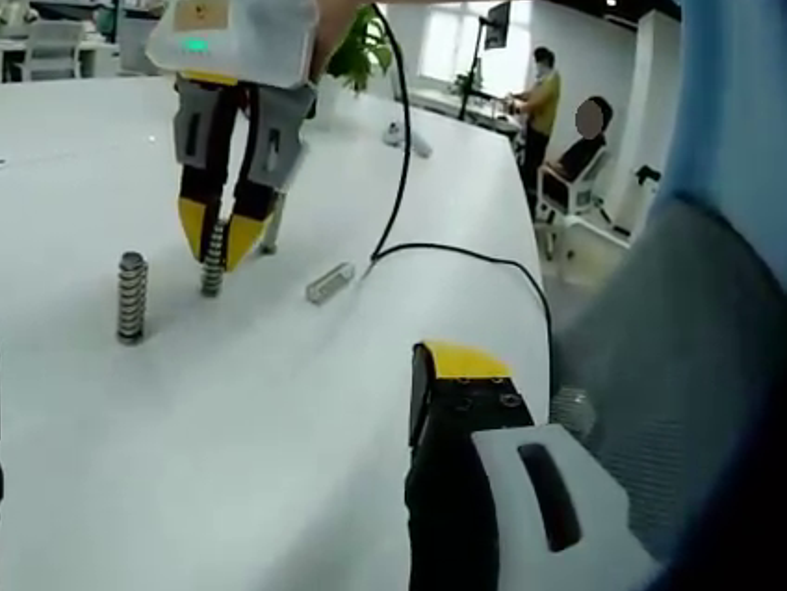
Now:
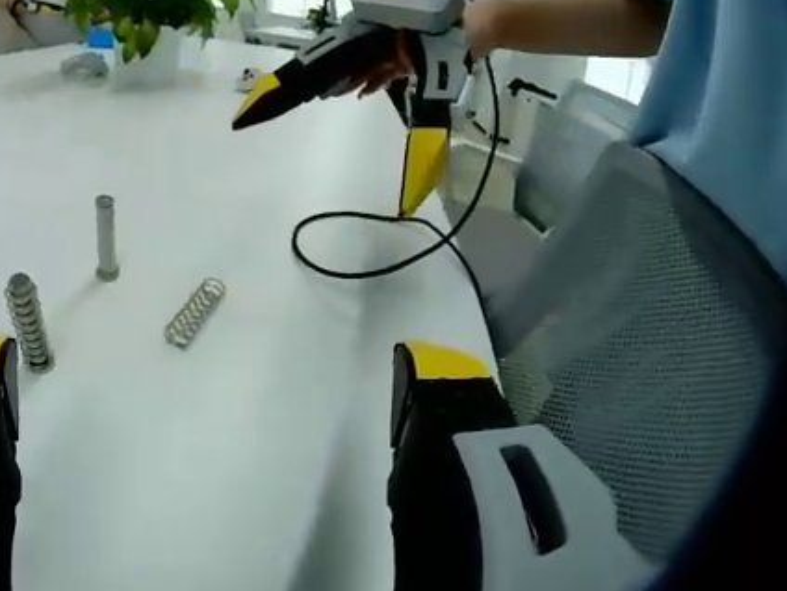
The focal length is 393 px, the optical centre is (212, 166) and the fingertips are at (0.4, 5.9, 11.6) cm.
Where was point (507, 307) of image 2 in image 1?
[570, 342]
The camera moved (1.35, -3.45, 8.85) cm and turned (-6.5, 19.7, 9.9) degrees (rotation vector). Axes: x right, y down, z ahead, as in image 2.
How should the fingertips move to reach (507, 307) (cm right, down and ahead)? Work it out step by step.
Match in image 1: (570, 342)
Lens distortion: too large to triangulate
Depth by eye: about 21.8 cm
Right of the camera: about 22.0 cm
Down from the camera: about 10.5 cm
From the fingertips = (right, down, depth) - fingertips = (22.0, 10.5, 21.8) - (0.4, 5.9, 11.6) = (21.6, 4.6, 10.2) cm
Between the fingers? no
